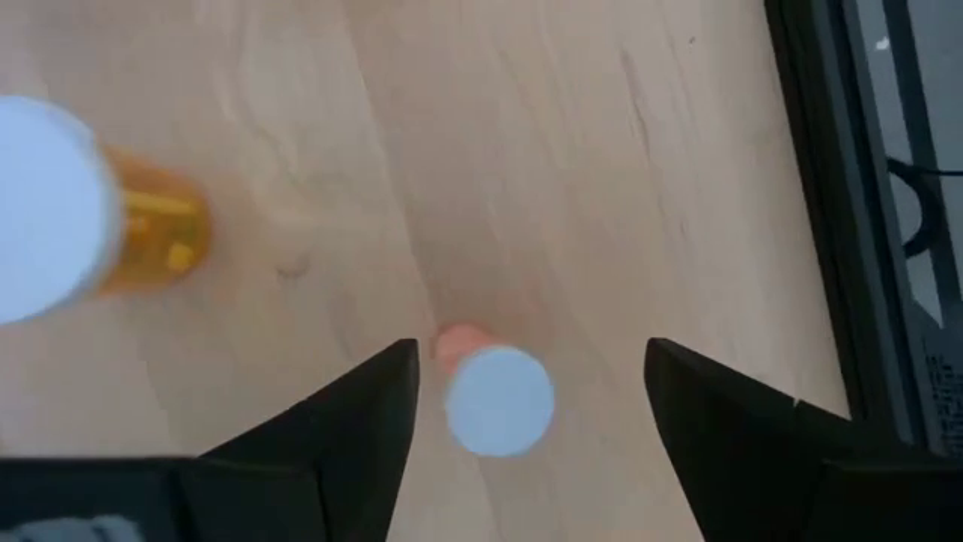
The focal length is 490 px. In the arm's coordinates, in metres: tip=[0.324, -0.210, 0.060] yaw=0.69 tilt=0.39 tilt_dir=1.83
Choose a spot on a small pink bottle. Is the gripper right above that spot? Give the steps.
Small pink bottle: at (500, 399)
Spot straight below the gripper: (523, 351)
Offset right in the image ≈ -0.005 m
Offset up in the image ≈ -0.011 m
Image right, in the arm's axes = (cos(yaw), sin(yaw)) = (cos(0.69), sin(0.69)) = (0.771, 0.637)
Image up, in the arm's axes = (-sin(yaw), cos(yaw)) = (-0.637, 0.771)
Move = offset right × image right + offset up × image up = -0.005 × (0.771, 0.637) + (-0.011) × (-0.637, 0.771) = (0.003, -0.012) m
Target = tip + move = (0.324, -0.210) + (0.003, -0.012) = (0.327, -0.222) m
Length of the move = √(0.003² + (-0.012)²) = 0.012 m
Lined up (within 0.02 m)? 0.012 < 0.02, so yes
